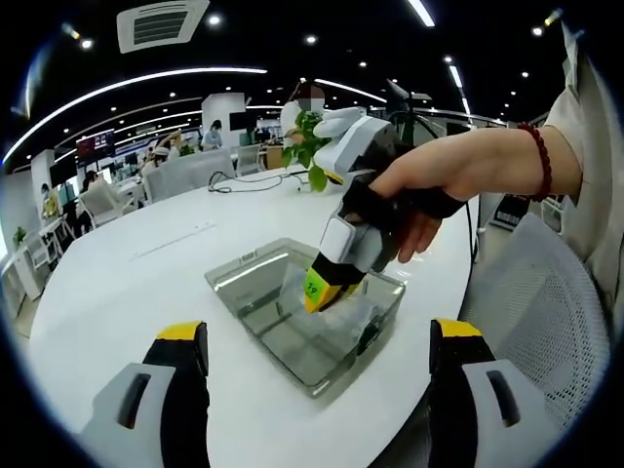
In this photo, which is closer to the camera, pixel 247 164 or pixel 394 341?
pixel 394 341

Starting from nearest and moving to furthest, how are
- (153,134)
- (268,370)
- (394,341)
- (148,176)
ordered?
(268,370), (394,341), (148,176), (153,134)

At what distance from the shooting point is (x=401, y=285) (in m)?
0.222

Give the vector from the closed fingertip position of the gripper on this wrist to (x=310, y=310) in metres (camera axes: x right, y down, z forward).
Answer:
(-0.009, 0.011, 0.061)

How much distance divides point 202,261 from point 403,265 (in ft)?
1.230

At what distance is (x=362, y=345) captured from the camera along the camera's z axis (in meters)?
0.169

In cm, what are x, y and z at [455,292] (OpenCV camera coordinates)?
(21.6, 9.3, 25.8)

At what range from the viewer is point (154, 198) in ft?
4.618

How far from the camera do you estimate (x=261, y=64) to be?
3.251 m

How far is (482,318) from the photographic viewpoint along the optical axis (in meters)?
0.185

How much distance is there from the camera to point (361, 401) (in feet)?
0.467

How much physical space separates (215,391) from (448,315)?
0.972 feet

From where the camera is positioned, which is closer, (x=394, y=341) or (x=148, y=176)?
(x=394, y=341)

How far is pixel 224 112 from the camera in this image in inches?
170.04

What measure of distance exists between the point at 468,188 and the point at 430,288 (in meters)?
0.206

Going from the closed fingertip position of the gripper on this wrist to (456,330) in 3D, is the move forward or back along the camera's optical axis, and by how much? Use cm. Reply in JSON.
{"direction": "back", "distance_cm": 3.6}

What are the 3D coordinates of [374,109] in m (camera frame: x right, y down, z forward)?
(1.625, -3.467, 4.883)

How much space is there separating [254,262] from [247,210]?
335 mm

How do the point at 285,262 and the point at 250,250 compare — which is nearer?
the point at 285,262

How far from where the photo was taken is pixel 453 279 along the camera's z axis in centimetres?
28.6

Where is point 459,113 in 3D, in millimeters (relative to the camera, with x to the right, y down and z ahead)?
(3934, -3296, 3940)

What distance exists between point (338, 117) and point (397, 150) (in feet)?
0.198

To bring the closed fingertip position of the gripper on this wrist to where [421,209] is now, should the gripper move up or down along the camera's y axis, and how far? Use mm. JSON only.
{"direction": "up", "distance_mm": 78}

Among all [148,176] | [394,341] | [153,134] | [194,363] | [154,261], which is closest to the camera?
[194,363]

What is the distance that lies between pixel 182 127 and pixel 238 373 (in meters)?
6.682

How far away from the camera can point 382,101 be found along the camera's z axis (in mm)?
4793

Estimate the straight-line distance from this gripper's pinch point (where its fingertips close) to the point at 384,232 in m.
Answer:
0.084
